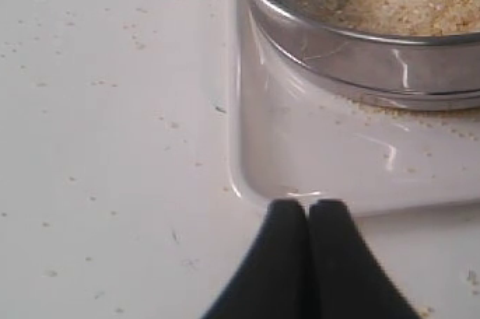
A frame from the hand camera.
Does the sieve @ (438, 65) fall inside the left half of the frame?

no

If you faced the camera, which of your ears, right or left, would be farther from the sieve @ (438, 65)?

right

